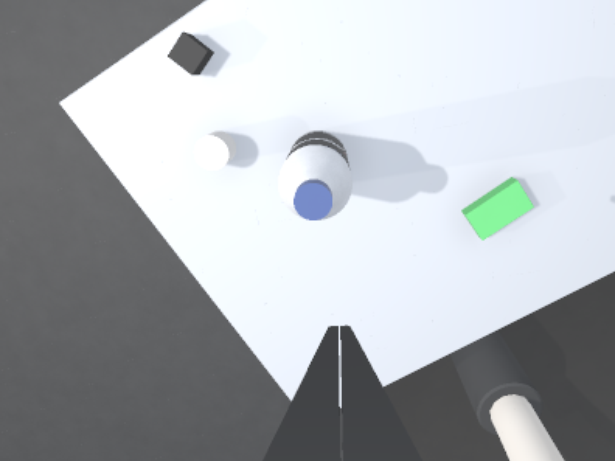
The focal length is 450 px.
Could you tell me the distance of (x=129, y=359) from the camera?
1.452m

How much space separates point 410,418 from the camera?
813 mm

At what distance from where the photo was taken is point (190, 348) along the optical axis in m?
1.430

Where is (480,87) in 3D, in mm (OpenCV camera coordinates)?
(191, -157, 483)

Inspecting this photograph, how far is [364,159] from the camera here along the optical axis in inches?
20.29

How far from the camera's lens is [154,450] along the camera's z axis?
1571 mm

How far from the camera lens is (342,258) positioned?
0.557 m

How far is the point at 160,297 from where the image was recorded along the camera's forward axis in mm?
1375

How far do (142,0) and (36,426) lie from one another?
1.362 metres

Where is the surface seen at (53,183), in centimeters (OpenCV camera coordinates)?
(-68.0, -12.7, 127.4)

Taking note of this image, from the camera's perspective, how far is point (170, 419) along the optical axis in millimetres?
1524
